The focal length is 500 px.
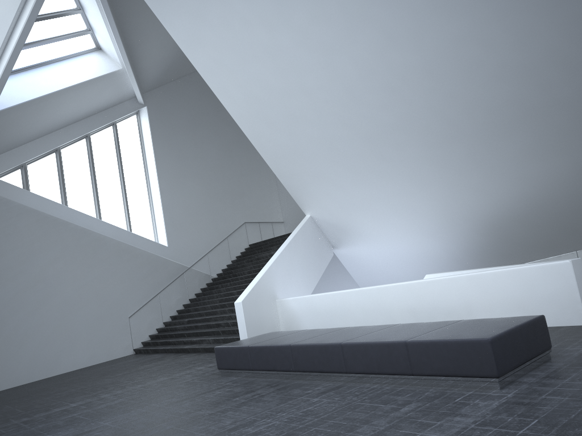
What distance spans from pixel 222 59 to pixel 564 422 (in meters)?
10.8

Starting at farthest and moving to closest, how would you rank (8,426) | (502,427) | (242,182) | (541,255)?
(242,182)
(541,255)
(8,426)
(502,427)

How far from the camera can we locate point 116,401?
29.8ft

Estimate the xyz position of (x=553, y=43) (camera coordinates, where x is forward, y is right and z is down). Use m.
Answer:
(7.93, 4.14, -2.75)

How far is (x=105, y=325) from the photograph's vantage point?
16.9 m

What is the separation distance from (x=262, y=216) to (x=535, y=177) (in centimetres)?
1646

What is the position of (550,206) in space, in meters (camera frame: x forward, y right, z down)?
(11.33, 5.83, -0.26)

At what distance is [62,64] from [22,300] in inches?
293

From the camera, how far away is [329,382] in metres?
7.48

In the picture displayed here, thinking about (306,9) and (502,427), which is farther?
(306,9)

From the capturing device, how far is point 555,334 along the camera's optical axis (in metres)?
7.99

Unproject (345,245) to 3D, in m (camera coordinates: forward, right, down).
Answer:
(18.92, 2.04, 1.03)

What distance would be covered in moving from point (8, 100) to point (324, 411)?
12.7m

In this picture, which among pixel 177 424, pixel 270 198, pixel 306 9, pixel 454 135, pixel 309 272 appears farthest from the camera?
pixel 270 198

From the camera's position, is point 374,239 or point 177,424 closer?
point 177,424

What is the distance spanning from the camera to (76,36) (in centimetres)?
1582

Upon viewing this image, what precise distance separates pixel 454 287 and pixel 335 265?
47.9ft

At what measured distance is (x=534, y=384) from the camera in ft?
18.1

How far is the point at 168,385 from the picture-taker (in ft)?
32.1

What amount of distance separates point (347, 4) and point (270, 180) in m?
18.1

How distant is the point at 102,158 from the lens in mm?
19029

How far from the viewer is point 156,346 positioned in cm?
1718

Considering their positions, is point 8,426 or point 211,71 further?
point 211,71
